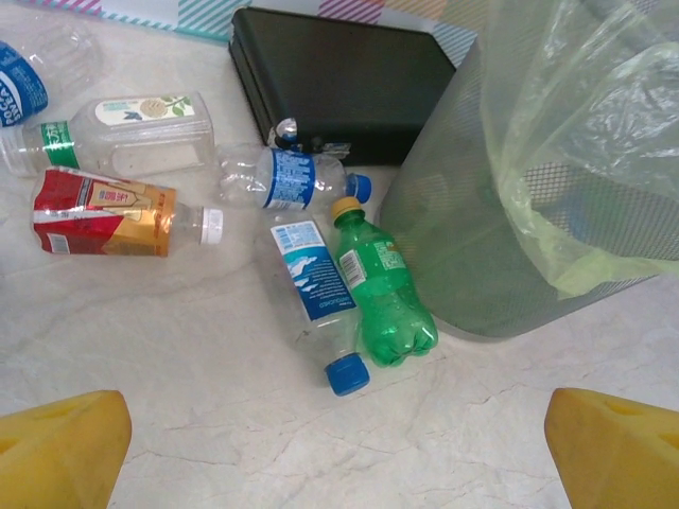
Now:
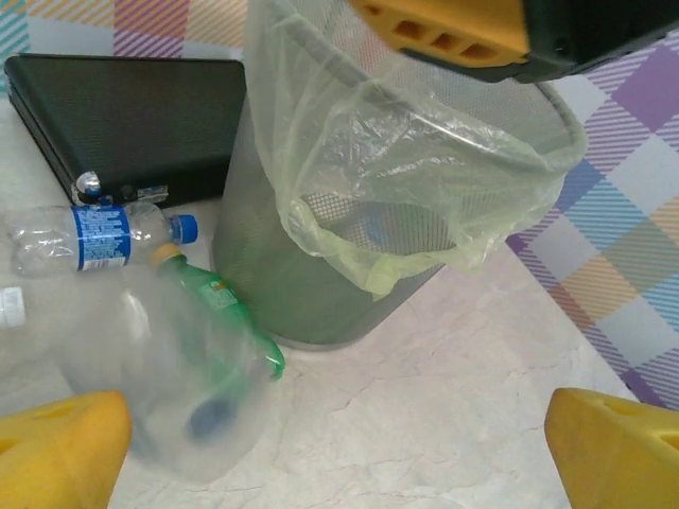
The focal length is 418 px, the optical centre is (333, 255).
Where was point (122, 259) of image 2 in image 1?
[301, 205]
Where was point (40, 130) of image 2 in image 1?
[252, 76]
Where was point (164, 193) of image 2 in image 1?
[346, 151]
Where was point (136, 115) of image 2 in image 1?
[334, 73]
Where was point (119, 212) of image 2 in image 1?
[309, 160]
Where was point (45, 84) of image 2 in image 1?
[262, 35]
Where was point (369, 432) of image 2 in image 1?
[504, 436]
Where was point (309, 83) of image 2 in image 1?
[583, 42]
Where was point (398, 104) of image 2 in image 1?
out of view
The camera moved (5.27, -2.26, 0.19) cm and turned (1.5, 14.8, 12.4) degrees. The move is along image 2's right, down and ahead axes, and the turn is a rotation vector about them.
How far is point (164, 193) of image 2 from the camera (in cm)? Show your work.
In image 1: (346, 151)
Lens distortion: small
Corrected for the turn = (346, 151) rotated by (-1.5, -14.8, -12.4) degrees = (215, 171)
Shift in x = 215 - 164 = 51 px
Pixels from centre = 215 - 333 = -118 px
Depth = (focal length * move right - pixels from centre * move ahead) / shift = (418 * 5.27 - (-118) * 0.19) / 51 = (2202.86 - (-22.42)) / 51 = 2225.28 / 51 = 43.6 cm
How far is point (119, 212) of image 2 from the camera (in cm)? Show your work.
In image 1: (309, 160)
Lens distortion: small
Corrected for the turn = (309, 160) rotated by (-1.5, -14.8, -12.4) degrees = (178, 186)
Shift in x = 178 - 119 = 59 px
Pixels from centre = 178 - 333 = -155 px
Depth = (focal length * move right - pixels from centre * move ahead) / shift = (418 * 5.27 - (-155) * 0.19) / 59 = (2202.86 - (-29.45)) / 59 = 2232.31 / 59 = 37.8 cm
